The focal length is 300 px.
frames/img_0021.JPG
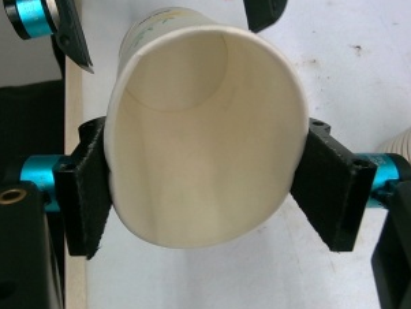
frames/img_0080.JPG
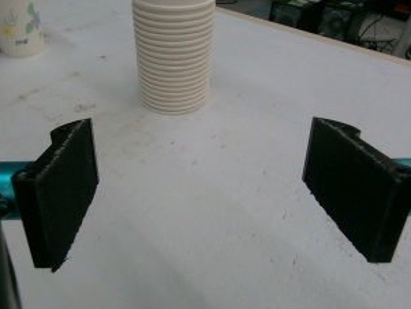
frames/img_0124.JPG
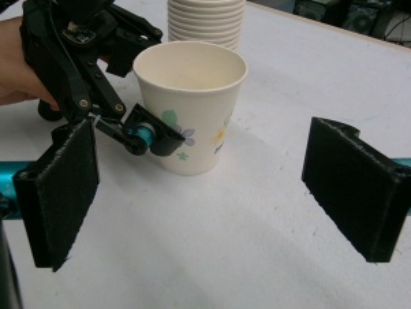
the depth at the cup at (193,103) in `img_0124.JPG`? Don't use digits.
one hundred seventy-nine millimetres
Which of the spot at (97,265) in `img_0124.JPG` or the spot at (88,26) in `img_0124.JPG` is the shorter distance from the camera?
the spot at (97,265) in `img_0124.JPG`
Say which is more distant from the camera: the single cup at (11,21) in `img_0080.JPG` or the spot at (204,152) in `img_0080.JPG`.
the single cup at (11,21) in `img_0080.JPG`
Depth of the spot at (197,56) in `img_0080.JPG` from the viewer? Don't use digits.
two hundred sixty-three millimetres
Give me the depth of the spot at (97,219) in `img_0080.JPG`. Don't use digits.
one hundred ninety-nine millimetres
